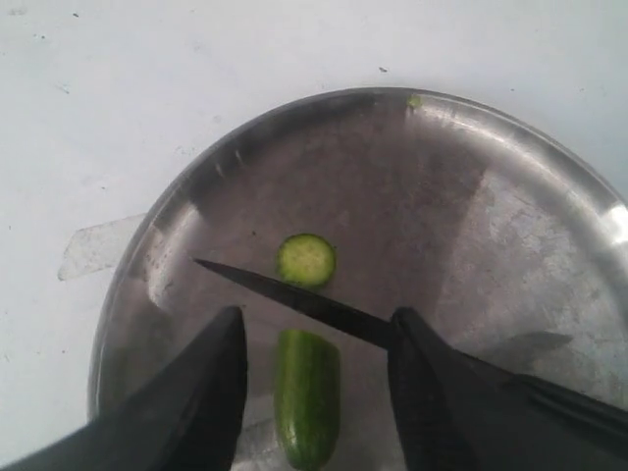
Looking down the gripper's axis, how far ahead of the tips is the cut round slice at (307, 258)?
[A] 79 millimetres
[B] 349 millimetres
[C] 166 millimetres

A

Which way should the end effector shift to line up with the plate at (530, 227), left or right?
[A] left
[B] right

B

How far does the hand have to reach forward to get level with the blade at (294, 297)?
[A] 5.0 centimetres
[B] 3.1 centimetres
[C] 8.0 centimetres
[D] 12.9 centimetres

C

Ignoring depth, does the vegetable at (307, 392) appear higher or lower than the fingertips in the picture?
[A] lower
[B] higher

A

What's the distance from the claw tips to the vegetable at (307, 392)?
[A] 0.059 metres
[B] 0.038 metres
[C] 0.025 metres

A

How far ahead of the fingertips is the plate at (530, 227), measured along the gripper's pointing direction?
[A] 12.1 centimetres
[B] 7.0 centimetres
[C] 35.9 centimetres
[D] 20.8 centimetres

A

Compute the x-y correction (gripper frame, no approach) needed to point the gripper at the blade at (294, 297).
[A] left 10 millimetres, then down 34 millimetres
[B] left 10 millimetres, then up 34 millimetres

A

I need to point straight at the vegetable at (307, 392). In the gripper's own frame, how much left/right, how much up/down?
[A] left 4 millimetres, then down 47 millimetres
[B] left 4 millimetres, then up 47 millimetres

A

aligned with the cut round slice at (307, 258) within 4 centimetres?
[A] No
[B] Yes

B

